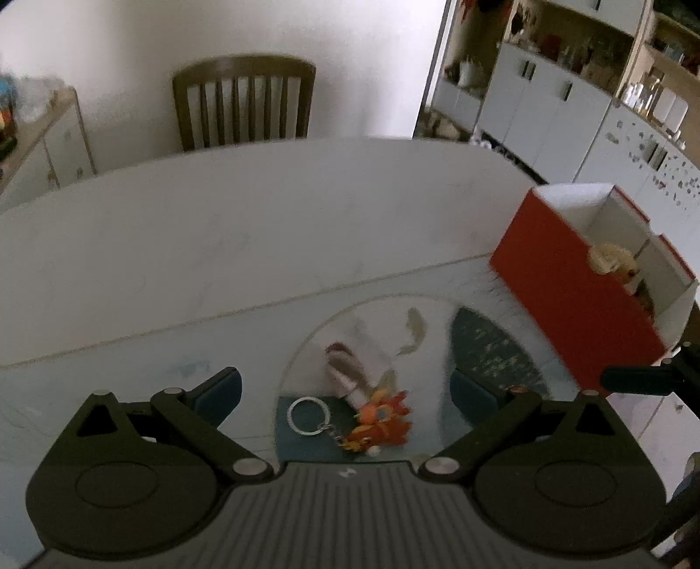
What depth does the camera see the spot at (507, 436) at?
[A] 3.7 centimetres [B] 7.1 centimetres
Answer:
B
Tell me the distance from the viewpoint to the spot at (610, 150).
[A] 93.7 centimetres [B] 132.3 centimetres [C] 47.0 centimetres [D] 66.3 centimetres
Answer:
B
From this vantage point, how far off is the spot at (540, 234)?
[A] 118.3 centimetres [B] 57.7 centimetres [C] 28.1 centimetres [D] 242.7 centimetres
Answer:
C
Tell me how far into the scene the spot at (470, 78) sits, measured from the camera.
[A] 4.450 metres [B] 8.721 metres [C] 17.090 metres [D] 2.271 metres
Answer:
D
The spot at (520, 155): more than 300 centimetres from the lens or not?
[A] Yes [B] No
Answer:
B
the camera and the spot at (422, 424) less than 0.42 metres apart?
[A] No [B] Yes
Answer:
B
